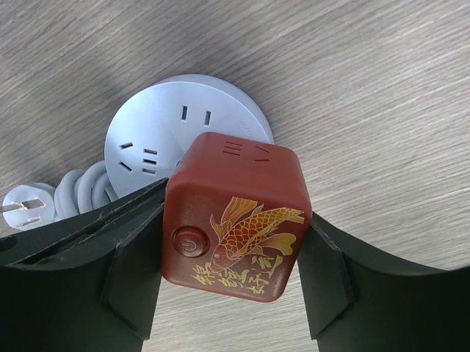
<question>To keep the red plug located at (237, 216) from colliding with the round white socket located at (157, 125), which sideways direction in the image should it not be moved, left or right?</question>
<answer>Left.</answer>
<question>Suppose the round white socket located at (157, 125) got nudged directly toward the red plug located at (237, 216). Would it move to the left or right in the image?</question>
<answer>Right.</answer>
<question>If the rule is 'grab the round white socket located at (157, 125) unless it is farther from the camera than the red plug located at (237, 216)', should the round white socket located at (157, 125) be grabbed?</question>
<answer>No.</answer>
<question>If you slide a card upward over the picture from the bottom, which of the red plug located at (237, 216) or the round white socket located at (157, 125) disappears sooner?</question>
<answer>The red plug.</answer>
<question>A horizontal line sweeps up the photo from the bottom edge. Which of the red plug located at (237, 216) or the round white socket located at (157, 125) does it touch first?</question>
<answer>The red plug.</answer>
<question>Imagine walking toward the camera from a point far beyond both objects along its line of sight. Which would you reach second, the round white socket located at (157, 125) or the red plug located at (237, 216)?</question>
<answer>The red plug.</answer>
